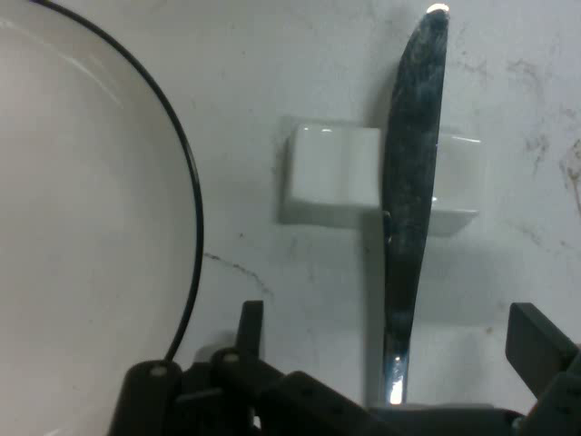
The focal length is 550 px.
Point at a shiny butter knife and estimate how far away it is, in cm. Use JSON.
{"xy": [410, 199], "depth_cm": 19.4}
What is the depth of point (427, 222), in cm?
19.5
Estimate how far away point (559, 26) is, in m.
0.22
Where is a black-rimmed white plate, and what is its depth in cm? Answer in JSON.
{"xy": [82, 227], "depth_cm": 20.7}
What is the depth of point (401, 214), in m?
0.19
